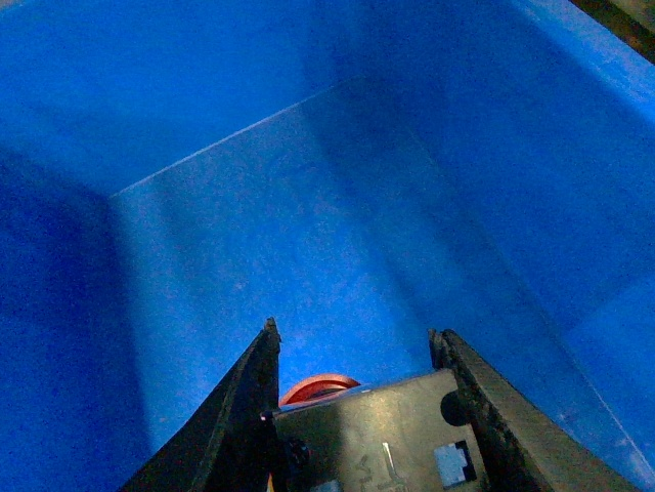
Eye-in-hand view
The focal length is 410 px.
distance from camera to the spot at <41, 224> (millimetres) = 322
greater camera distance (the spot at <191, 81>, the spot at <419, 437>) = spot at <191, 81>
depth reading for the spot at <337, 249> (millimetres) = 322
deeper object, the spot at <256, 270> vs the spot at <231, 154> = spot at <231, 154>
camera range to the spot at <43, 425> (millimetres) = 247
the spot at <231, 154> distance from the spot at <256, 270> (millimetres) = 123
